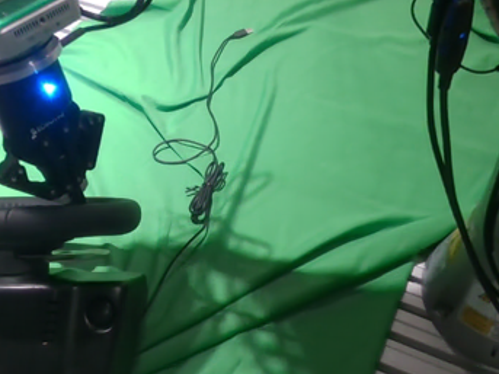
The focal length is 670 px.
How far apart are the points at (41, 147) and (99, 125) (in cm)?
7.5
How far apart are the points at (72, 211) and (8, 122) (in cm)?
12.5
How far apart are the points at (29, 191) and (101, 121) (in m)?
0.103
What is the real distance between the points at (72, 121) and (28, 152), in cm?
5.5
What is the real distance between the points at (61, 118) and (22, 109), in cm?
5.8
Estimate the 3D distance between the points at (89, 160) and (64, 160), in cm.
2.6
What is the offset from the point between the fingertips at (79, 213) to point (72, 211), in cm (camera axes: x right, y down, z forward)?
-0.4, -0.2, -1.7
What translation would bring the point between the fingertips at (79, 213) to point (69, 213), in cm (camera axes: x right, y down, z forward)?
-0.6, -0.1, -2.0
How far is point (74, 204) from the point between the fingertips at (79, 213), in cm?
2.4
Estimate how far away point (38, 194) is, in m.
0.638
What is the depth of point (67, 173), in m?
0.679
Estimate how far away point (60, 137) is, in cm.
64.4
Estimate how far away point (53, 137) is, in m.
0.637
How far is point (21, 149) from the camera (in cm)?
61.3
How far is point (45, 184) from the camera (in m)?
0.660
